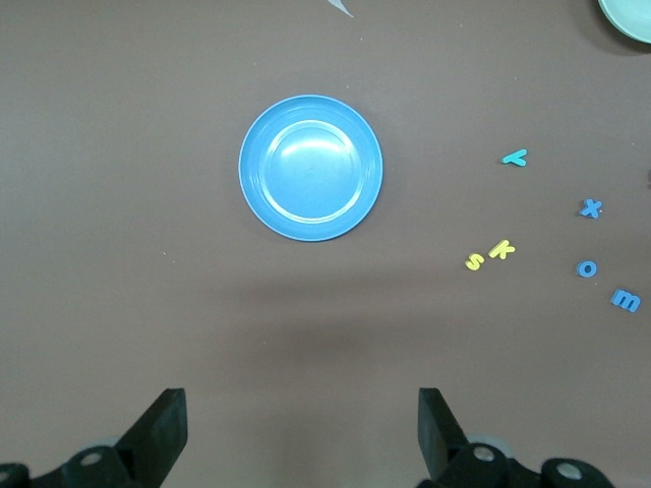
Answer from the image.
Range to the blue plate near (311, 169)?
Answer:
roughly 22.0 inches
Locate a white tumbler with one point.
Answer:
no white tumbler visible
